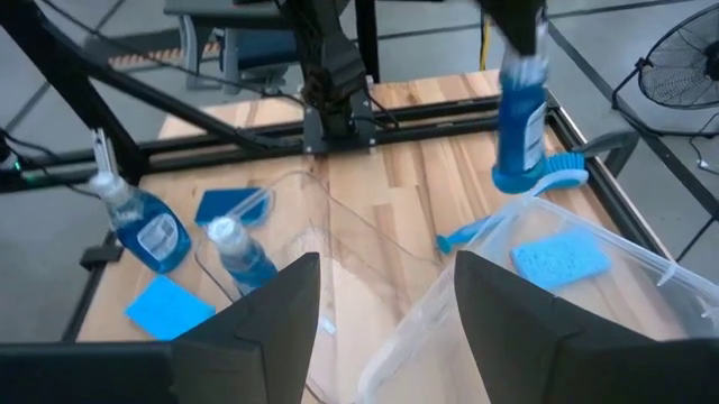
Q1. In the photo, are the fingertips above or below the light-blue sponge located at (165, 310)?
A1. In the photo, the fingertips are above the light-blue sponge located at (165, 310).

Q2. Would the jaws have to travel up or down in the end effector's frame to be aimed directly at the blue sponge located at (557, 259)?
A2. It's down.

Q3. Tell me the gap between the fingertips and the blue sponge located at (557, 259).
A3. 42.2 centimetres in a straight line.

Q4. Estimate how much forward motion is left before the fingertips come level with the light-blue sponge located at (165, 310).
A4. 28.9 centimetres forward.

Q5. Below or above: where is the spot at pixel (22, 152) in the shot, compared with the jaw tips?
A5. In the shot, the spot at pixel (22, 152) is above the jaw tips.

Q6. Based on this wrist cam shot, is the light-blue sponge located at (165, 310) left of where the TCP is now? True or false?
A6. true

